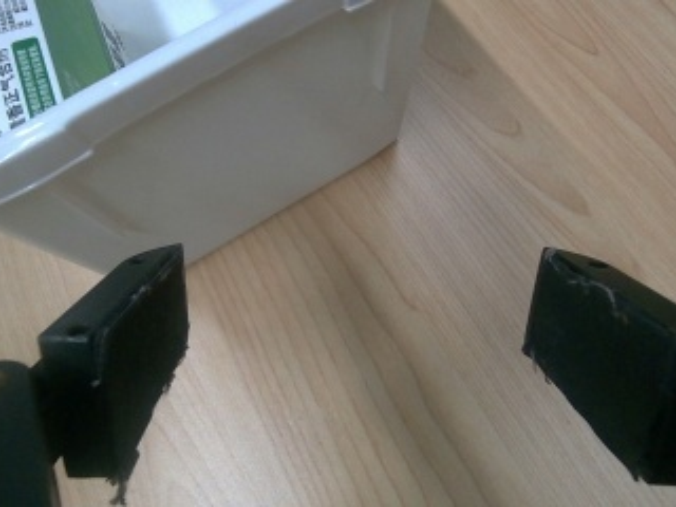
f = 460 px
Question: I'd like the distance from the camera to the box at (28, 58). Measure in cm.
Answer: 13.8

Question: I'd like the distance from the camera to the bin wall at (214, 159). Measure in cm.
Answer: 14.8

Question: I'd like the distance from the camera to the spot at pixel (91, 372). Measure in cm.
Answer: 6.3

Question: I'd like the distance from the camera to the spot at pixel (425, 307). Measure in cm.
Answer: 21.0

